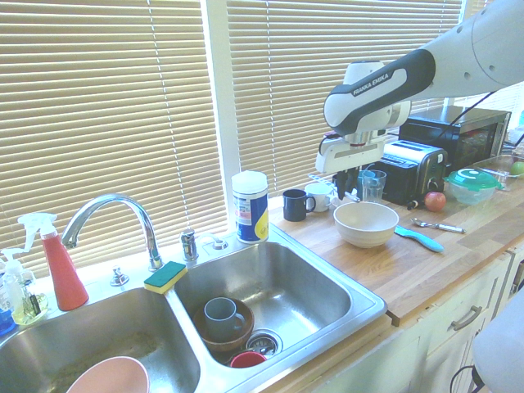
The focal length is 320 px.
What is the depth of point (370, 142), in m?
0.80
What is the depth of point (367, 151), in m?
0.82
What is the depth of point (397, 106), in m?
0.63
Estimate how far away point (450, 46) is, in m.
0.44
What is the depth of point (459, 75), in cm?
44.0
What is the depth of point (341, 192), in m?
0.88
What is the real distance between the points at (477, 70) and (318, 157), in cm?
40.0
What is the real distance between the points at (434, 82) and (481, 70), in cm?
5.8
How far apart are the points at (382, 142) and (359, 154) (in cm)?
7.2
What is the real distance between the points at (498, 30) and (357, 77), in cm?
32.5
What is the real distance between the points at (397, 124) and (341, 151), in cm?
15.2
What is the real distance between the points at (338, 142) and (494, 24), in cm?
40.0
